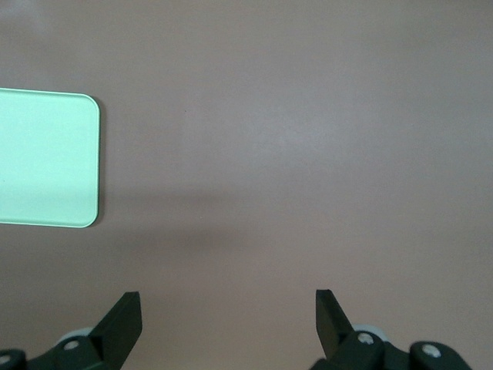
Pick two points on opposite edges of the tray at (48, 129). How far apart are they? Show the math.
Physical size: about 26.7 cm
Edge pixels: (49, 92), (49, 225)
Size in the image = 225 - 92 = 133 px
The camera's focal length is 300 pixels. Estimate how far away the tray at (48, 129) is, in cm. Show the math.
Distance = focal length * physical size / size in the image = 300 * 26.7 / 133 = 60.2 cm
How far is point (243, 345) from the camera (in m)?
0.638
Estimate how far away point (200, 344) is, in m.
0.637
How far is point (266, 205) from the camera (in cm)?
61.0
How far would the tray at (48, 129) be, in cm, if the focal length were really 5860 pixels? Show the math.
Distance = focal length * physical size / size in the image = 5860 * 26.7 / 133 = 1176.4 cm
